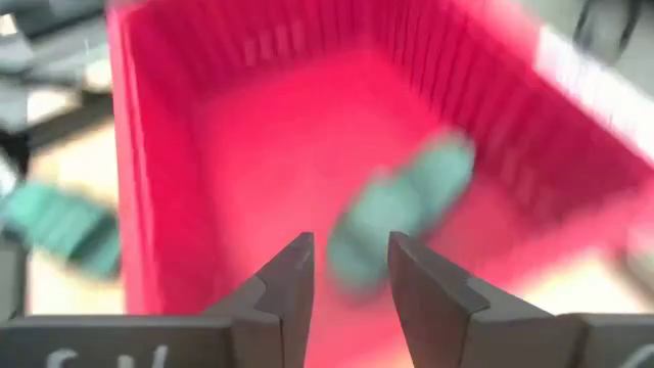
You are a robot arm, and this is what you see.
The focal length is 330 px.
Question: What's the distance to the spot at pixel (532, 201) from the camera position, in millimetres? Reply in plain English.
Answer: In this image, the depth of the spot at pixel (532, 201) is roughly 394 mm.

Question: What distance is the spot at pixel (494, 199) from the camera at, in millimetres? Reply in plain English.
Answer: Looking through the camera, the spot at pixel (494, 199) is about 430 mm away.

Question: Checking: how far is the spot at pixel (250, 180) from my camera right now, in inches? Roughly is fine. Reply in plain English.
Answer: The spot at pixel (250, 180) is at a depth of 20 in.

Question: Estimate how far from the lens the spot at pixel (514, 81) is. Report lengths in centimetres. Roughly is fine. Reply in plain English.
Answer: Measured from the camera, the spot at pixel (514, 81) is 35 cm away.

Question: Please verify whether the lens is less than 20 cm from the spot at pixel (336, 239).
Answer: no

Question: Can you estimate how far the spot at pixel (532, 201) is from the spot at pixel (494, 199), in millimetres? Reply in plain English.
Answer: distance from the spot at pixel (494, 199) to the spot at pixel (532, 201) is roughly 46 mm

